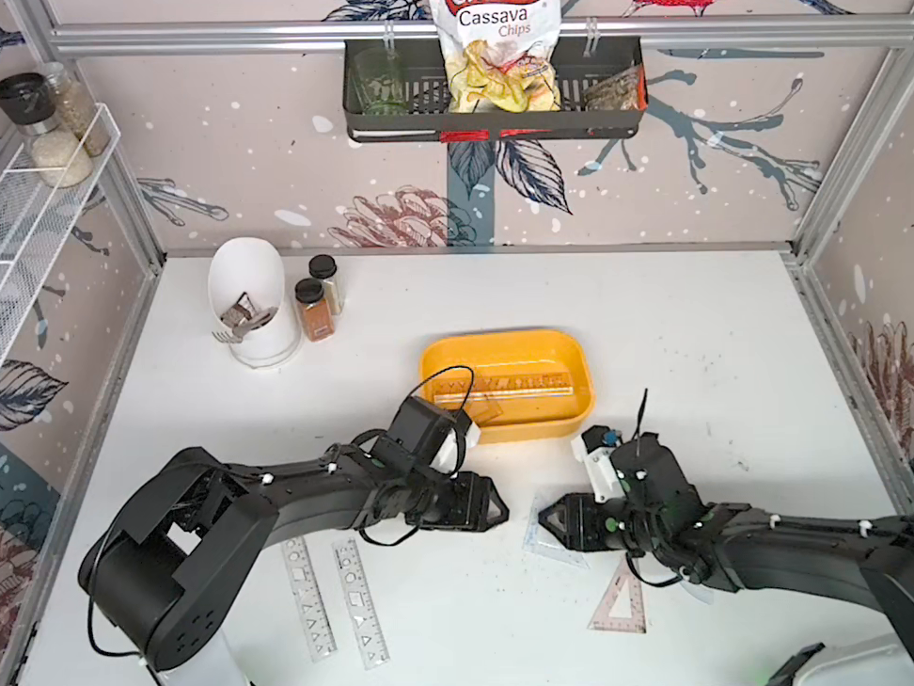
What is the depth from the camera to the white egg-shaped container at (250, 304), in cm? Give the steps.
Edge pixels: (238, 238), (262, 369)
Physical size ~ 20.4 cm
Size in the image = sqrt((262 - 238)**2 + (369 - 238)**2) = 133 px
Focal length ~ 680 px
Distance = focal length * physical size / size in the image = 680 * 20.4 / 133 = 104.3 cm
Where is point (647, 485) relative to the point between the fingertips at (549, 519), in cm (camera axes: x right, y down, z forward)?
7.6, -9.2, -17.8
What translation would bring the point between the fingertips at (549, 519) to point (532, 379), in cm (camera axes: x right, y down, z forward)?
-0.2, -16.7, 15.4
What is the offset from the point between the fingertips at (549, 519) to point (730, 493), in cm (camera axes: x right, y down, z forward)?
26.4, -1.7, 6.4
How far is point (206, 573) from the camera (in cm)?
46.3
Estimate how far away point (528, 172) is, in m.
1.185
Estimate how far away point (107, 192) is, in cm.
113.6
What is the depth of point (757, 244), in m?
1.275
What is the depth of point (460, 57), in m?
0.884
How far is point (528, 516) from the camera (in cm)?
91.7
